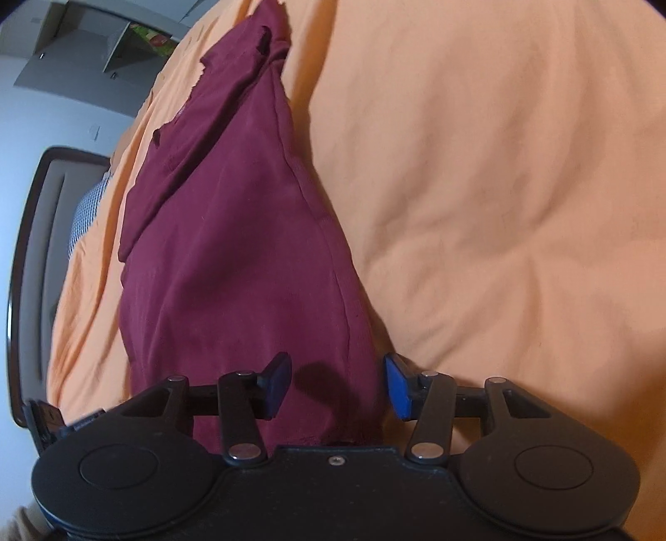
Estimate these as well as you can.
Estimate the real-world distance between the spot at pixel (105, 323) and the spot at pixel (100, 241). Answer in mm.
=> 361 mm
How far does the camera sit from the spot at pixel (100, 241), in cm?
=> 70.0 cm
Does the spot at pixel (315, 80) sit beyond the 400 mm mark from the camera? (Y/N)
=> N
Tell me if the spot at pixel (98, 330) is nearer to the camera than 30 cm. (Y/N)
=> N
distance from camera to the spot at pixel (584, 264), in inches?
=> 4.0 in
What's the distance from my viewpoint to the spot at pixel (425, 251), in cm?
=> 15.1 cm
